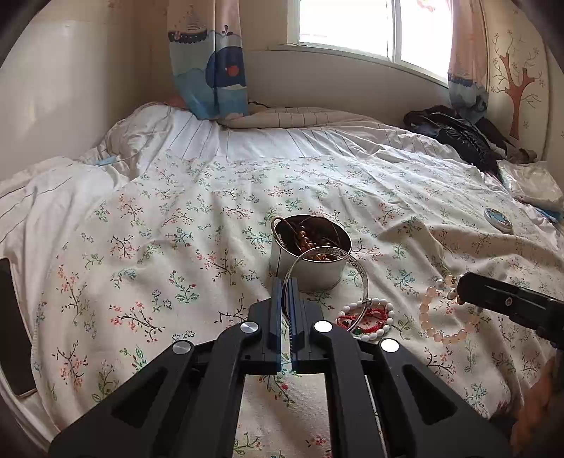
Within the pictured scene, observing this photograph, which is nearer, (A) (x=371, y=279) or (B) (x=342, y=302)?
(B) (x=342, y=302)

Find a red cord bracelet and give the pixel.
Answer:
(369, 316)

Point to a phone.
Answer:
(11,328)

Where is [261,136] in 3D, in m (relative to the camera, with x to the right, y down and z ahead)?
(-0.071, -0.352, 0.775)

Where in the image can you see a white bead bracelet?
(379,333)

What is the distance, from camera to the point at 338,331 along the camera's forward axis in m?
0.074

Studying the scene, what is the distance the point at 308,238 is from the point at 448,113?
124.0 cm

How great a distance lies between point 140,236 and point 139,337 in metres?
0.198

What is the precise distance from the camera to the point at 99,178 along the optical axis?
34.2cm

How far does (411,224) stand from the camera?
31.2 centimetres

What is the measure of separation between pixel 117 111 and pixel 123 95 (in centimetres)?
10.5

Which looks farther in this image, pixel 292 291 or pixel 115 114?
pixel 115 114

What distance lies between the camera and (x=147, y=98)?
862 mm

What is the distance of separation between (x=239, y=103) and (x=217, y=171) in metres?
0.519

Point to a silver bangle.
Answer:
(359, 274)

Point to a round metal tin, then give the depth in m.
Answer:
(310,271), 0.232 m

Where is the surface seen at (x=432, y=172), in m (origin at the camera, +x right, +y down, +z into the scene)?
(0.496, -0.186, 0.566)

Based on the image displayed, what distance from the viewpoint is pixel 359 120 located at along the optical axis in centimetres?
88.2

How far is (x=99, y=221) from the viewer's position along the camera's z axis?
255mm

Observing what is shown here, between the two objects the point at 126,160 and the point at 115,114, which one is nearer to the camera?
the point at 126,160

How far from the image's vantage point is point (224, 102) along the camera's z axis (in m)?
0.822

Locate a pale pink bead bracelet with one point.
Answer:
(440,335)

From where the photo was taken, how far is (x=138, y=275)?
8.50 inches
